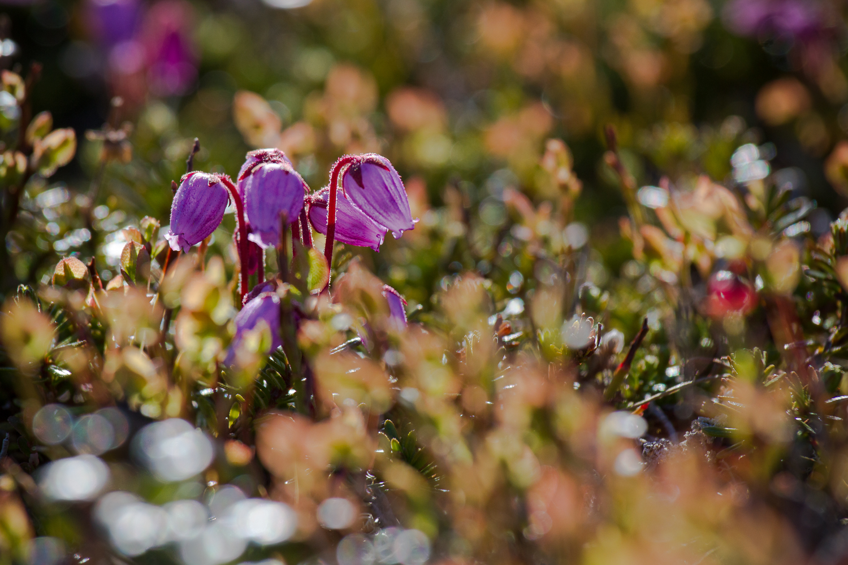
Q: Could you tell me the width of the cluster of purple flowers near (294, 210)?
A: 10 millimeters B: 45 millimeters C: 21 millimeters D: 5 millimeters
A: C
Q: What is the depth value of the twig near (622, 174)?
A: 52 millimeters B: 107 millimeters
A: B
